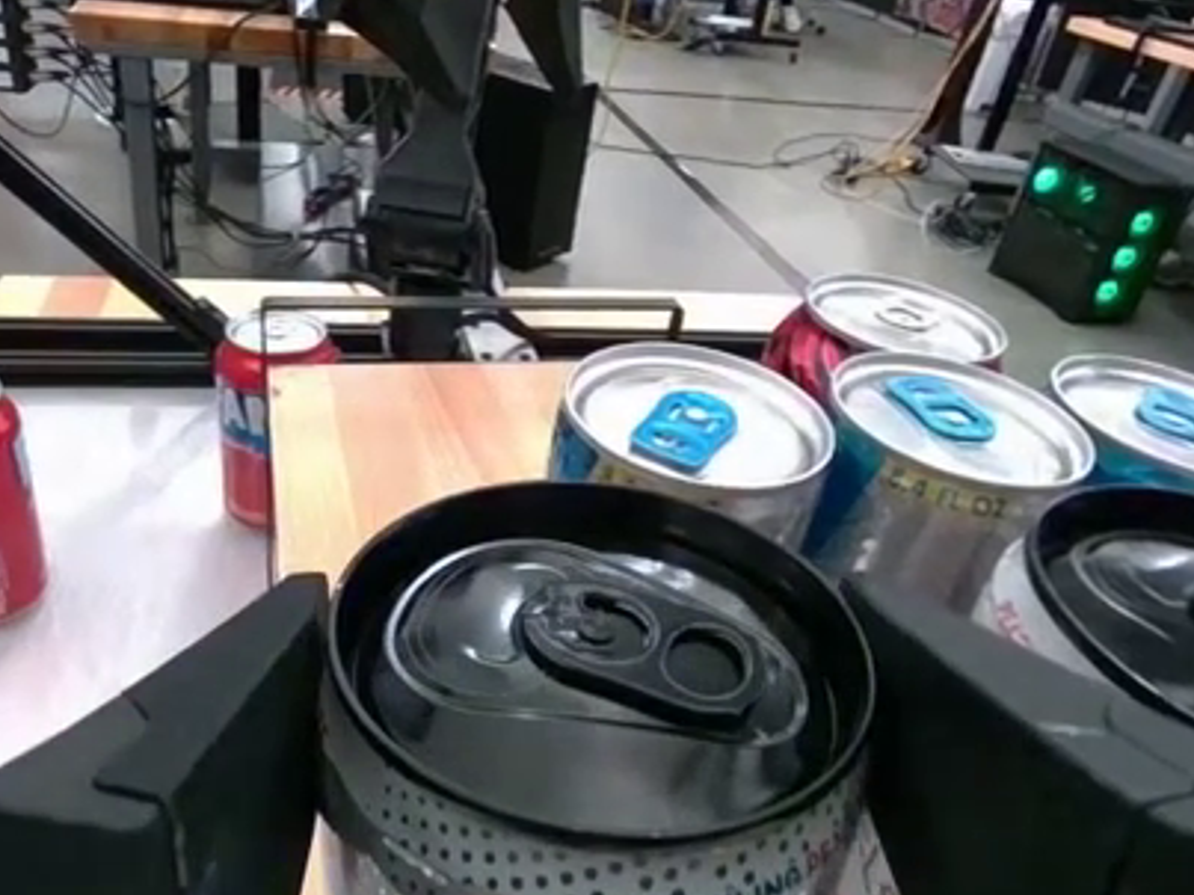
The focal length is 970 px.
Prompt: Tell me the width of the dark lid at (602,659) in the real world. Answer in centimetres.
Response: 5.2 centimetres

